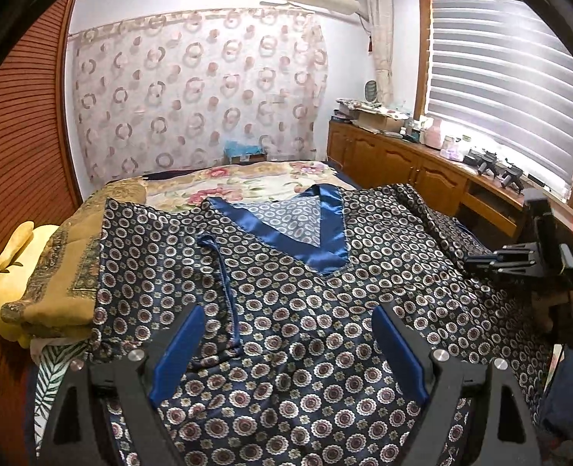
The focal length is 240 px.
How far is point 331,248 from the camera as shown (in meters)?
0.292

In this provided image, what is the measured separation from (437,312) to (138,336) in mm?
301

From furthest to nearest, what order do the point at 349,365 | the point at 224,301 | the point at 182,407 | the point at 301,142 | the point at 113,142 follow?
the point at 301,142 → the point at 113,142 → the point at 224,301 → the point at 349,365 → the point at 182,407

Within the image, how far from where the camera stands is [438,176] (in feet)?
3.830

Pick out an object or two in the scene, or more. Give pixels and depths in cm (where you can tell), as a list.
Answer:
- folded ochre blanket (61,263)
- cluttered wooden cabinet (406,160): 139.1 cm
- yellow plush toy (7,279)
- floral bedsheet (234,187): 115.4 cm
- blue-piped cuff (222,286): 23.1 cm

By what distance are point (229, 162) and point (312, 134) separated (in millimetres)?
816

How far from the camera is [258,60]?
1.583 metres

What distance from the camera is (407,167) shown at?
1375 millimetres

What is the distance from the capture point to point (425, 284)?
24.6 centimetres

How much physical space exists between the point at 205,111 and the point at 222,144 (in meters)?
0.331

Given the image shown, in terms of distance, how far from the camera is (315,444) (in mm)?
112

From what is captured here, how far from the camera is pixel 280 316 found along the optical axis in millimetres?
207

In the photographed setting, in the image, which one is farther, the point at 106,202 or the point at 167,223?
the point at 167,223

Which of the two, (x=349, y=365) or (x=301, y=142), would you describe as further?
(x=301, y=142)

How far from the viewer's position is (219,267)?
25.2 cm

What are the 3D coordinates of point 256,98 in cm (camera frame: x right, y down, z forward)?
(-25.7, -114.4, 176.7)

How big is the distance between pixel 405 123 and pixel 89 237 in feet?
6.578

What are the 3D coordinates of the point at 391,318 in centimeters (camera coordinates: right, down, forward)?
(4.5, 3.6, 8.9)
